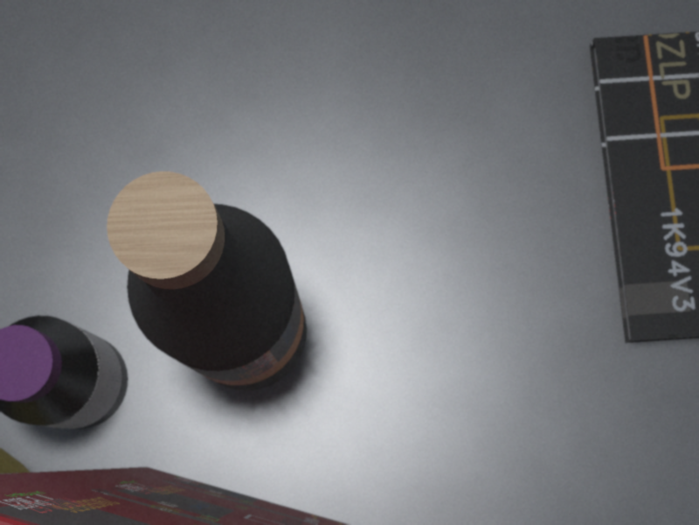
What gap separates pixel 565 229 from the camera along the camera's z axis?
0.507 m

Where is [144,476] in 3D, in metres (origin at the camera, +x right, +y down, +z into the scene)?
(-0.086, 0.090, 0.418)

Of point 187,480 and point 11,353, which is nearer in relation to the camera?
point 11,353

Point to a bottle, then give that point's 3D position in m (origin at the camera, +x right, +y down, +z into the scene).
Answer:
[58, 374], at (-0.119, 0.046, 0.405)

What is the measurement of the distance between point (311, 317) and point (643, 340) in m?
0.166

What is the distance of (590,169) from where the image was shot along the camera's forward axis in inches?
20.20

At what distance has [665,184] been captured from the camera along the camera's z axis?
0.500 m

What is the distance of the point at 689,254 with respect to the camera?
493 millimetres

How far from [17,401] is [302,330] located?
130mm

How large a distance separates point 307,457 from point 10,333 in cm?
16.0

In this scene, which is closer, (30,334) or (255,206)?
(30,334)

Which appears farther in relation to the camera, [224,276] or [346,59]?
[346,59]

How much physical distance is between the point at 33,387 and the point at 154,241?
0.500 ft

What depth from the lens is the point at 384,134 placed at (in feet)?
1.695

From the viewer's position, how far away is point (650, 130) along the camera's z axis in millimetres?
505

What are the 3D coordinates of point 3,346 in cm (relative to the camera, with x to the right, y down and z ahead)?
(-13.8, 3.3, 39.5)

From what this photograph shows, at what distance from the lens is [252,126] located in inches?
20.37

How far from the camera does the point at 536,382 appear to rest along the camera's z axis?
0.492m
